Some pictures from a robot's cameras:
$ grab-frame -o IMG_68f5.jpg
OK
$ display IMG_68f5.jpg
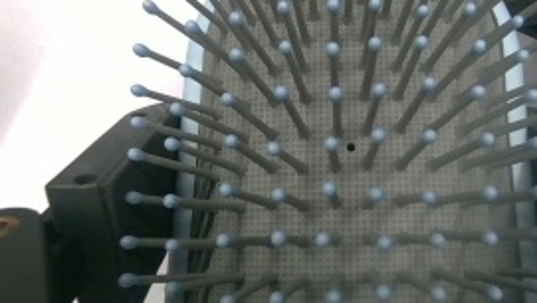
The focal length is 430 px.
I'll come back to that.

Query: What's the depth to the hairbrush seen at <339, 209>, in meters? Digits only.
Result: 0.080
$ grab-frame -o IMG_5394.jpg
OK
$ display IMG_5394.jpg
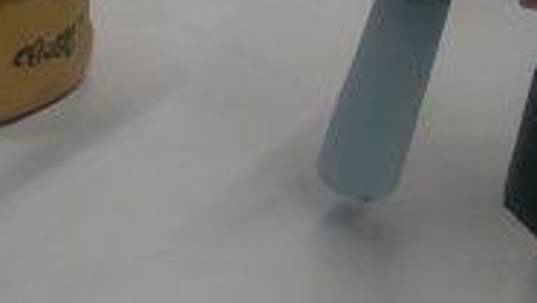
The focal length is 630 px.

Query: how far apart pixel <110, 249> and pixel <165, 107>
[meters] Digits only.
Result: 0.091
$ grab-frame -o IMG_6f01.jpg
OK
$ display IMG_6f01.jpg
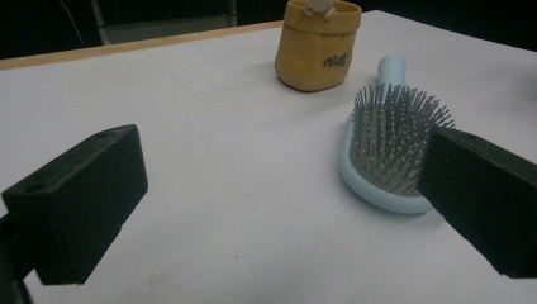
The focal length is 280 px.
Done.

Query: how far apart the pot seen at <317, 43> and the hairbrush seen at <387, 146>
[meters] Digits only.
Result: 0.139
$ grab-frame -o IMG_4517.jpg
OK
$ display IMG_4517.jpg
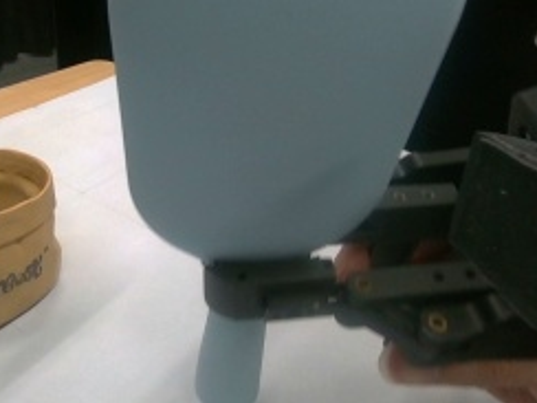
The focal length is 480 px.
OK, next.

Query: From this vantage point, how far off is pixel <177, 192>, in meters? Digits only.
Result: 0.126
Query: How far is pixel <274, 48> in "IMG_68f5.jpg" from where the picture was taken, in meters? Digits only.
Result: 0.090
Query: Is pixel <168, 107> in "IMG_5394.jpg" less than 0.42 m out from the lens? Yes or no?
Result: Yes
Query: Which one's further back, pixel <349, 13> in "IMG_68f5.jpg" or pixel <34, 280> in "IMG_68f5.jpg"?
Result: pixel <349, 13> in "IMG_68f5.jpg"
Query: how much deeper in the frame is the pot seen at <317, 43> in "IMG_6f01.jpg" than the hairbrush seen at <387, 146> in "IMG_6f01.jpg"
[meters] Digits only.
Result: 0.095
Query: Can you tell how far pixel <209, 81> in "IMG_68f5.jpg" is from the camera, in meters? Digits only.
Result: 0.085
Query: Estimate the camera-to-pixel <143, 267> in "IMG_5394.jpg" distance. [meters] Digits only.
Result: 0.216
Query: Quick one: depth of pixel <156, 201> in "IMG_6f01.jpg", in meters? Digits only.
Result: 0.167
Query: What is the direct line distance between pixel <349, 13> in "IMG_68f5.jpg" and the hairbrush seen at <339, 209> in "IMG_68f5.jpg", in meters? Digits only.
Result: 0.041
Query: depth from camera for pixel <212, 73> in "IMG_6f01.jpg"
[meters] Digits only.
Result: 0.316
